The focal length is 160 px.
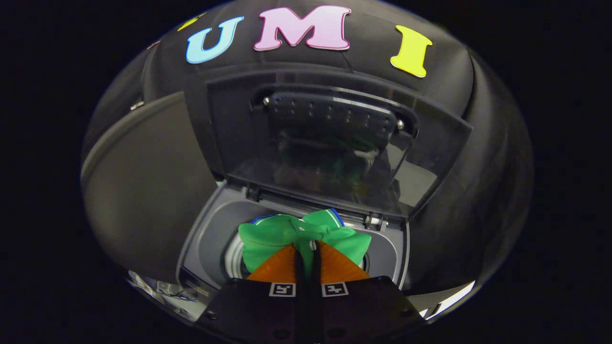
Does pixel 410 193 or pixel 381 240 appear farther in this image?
pixel 381 240

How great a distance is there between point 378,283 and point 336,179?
0.18m

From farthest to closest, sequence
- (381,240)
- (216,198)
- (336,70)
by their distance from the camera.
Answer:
(336,70) > (216,198) > (381,240)

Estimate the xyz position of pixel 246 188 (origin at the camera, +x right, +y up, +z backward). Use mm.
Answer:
(-124, -23, -288)

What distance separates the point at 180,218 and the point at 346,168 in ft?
1.12

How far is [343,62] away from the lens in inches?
16.40

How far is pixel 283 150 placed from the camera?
0.22 m

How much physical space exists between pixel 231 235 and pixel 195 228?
84 millimetres

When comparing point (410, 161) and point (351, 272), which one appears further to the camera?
point (410, 161)

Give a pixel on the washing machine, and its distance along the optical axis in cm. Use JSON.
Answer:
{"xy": [382, 260], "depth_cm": 23.1}

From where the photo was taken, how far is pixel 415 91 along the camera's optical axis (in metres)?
0.44

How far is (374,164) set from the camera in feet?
0.65

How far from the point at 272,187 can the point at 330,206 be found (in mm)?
109

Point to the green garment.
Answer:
(272, 234)

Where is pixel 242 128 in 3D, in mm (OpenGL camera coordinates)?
(-104, 89, -215)

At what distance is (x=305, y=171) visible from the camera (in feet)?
0.77

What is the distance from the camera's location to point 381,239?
240 millimetres

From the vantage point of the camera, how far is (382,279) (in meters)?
0.07

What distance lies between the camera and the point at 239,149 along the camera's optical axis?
242mm

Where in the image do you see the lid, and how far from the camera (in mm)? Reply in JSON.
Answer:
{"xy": [325, 157], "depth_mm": 211}
